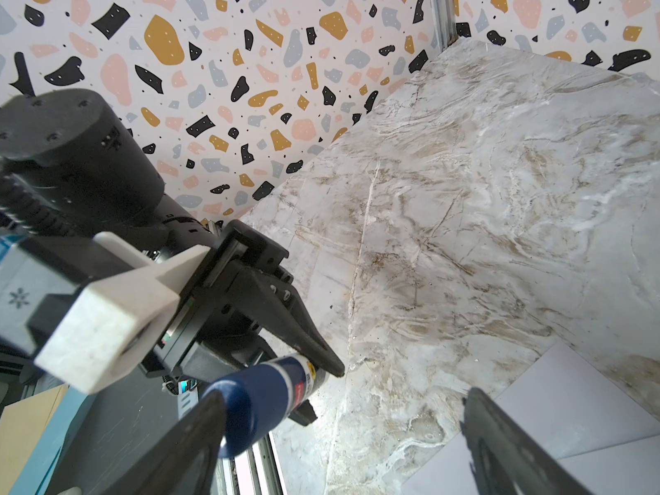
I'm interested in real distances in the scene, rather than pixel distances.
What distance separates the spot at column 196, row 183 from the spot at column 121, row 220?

52.3 cm

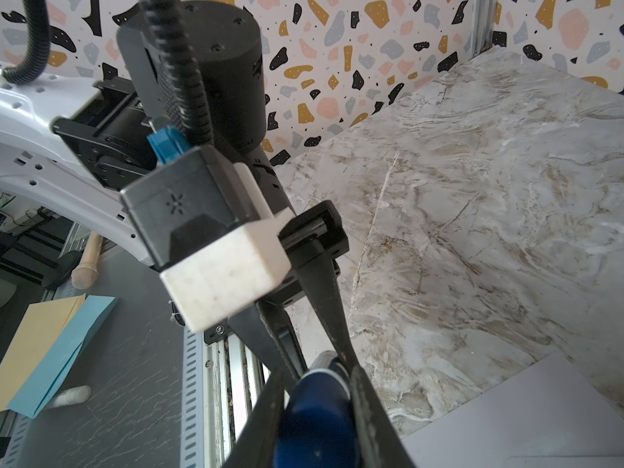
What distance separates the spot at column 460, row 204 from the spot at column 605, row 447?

30.0 cm

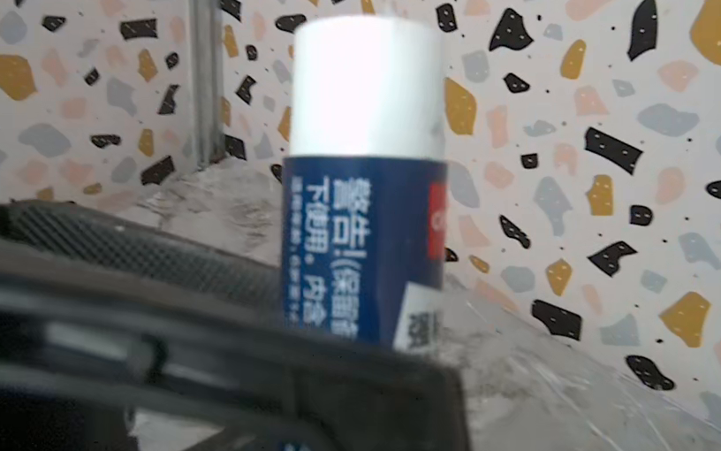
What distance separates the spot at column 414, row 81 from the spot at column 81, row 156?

74.3 cm

